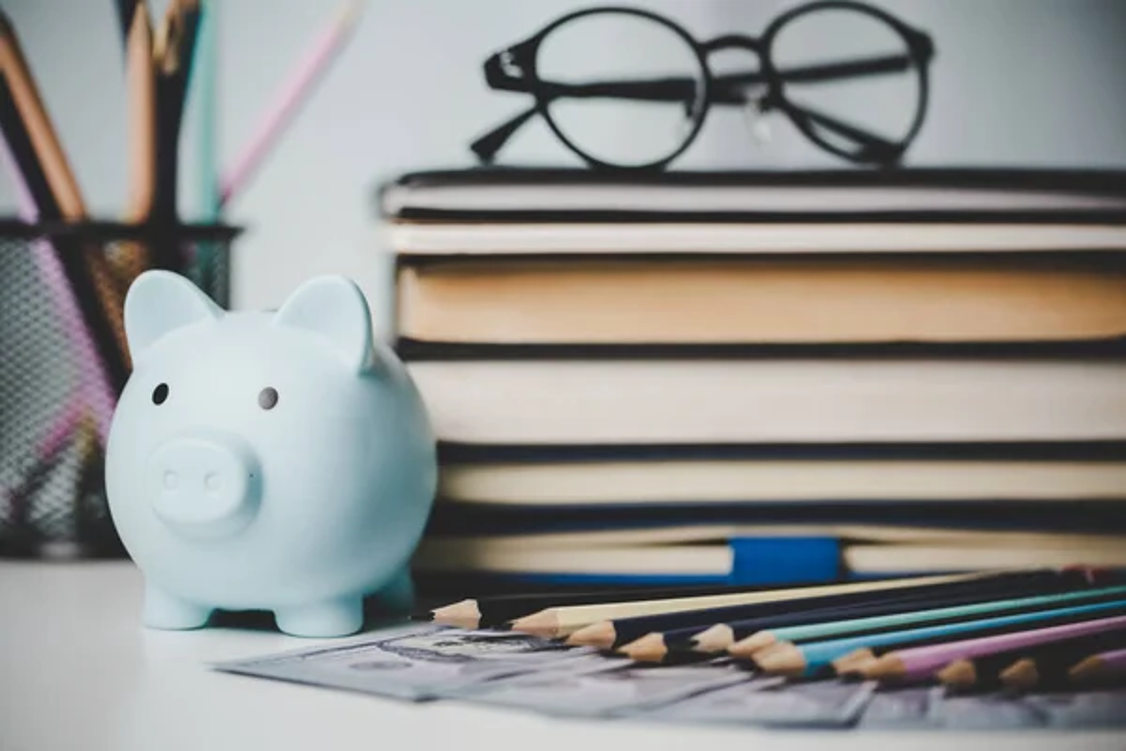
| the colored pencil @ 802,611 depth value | 20.1 inches. |
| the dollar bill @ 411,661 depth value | 19.4 inches. |
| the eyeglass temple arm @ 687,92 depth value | 26.8 inches. |
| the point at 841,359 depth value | 23.3 inches. |
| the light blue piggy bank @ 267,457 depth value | 20.2 inches. |
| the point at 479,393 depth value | 23.2 inches. |
